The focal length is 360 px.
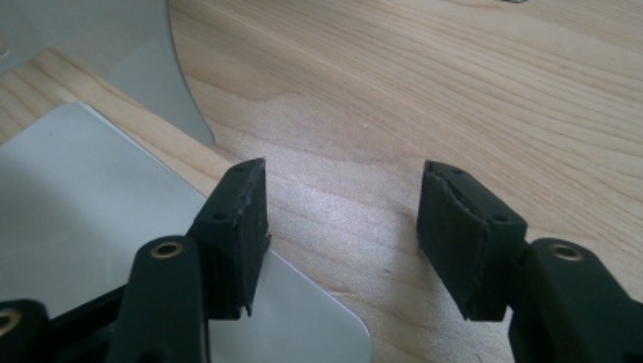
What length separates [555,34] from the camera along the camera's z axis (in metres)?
0.16

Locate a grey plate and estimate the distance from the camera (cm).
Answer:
[69, 218], 10.7 cm

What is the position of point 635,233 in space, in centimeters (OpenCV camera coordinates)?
(9.8, 1.6, 11.2)

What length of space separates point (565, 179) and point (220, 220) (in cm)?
11.5

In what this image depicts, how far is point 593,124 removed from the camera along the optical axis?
0.13 meters

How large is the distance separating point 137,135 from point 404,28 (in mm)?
119

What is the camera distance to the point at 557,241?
2.66 inches

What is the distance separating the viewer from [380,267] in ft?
0.34

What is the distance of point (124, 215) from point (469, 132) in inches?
4.76

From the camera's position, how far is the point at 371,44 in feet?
0.49

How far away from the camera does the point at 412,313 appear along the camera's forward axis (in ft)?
0.32

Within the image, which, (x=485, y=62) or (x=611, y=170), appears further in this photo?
(x=485, y=62)

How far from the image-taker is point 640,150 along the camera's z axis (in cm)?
12.8

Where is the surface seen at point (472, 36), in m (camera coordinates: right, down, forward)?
(0.066, -0.064, 0.155)

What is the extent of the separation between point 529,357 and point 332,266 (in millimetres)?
53

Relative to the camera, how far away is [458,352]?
0.309ft

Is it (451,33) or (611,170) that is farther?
(451,33)

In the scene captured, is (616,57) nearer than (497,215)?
No
